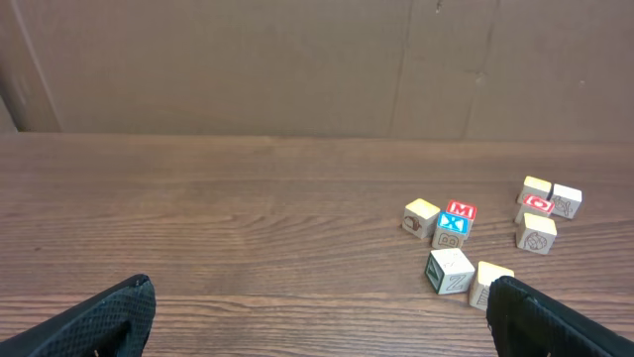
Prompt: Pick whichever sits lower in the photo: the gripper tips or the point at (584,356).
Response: The point at (584,356).

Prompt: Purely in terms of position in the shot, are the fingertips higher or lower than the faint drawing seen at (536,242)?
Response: Lower.

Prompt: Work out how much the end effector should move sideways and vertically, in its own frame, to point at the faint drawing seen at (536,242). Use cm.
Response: 24.2 centimeters to the right, 14.5 centimeters down.

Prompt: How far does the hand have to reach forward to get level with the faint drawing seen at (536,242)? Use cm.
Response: 21.6 centimeters.

